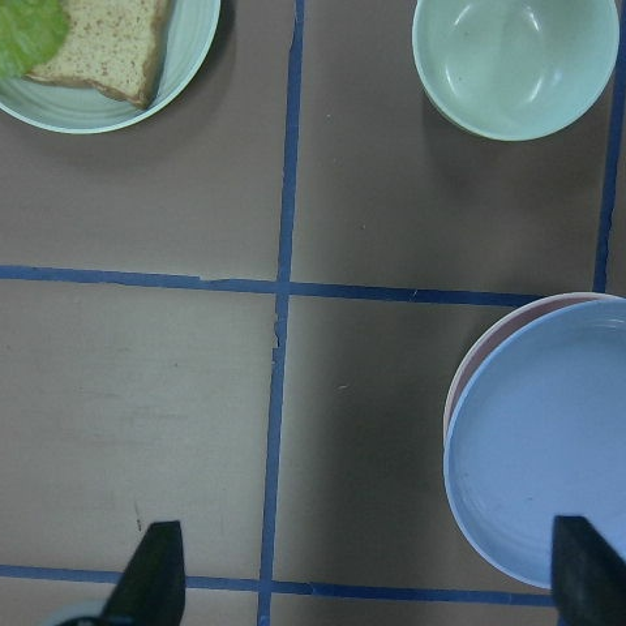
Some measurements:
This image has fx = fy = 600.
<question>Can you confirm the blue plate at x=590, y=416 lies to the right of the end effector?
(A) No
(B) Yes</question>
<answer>B</answer>
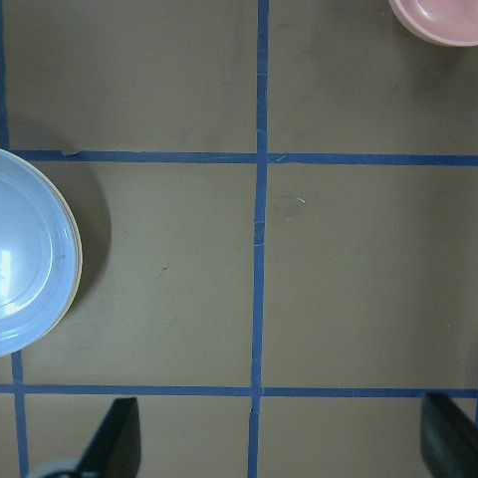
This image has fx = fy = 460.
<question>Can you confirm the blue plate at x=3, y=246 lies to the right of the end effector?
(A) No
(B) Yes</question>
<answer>A</answer>
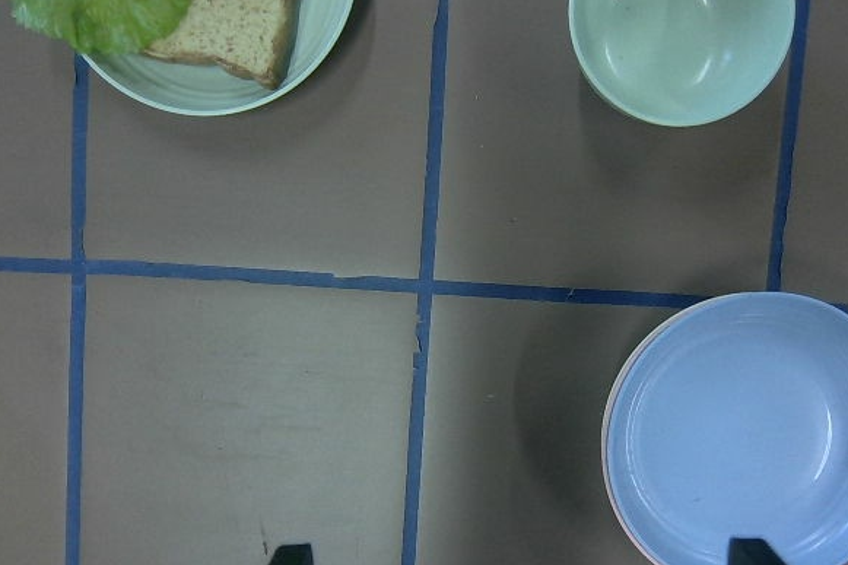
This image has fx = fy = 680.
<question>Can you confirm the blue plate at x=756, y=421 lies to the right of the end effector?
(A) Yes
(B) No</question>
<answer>A</answer>
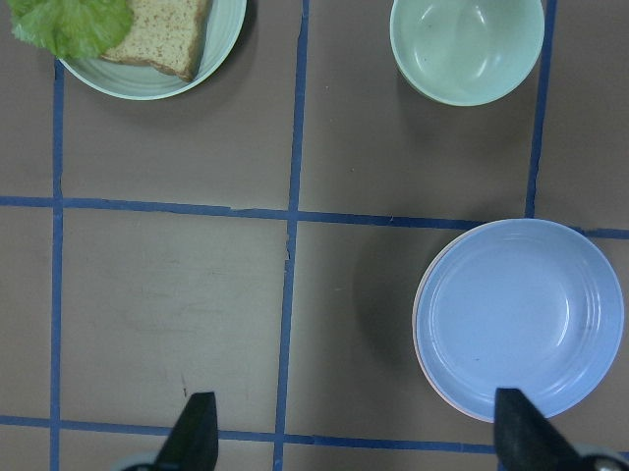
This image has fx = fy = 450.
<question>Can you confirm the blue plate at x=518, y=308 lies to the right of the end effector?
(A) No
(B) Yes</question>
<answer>B</answer>
